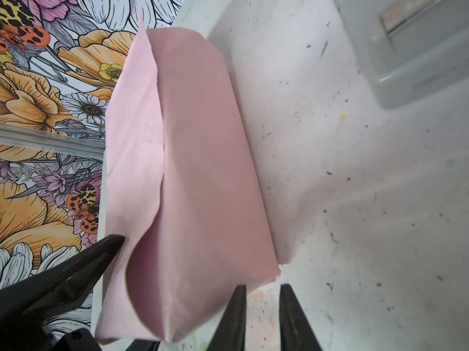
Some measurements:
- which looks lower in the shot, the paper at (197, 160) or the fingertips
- The fingertips.
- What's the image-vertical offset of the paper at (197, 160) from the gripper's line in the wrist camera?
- 3.9 cm up.
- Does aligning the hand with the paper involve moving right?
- No.
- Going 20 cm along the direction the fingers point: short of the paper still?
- No.
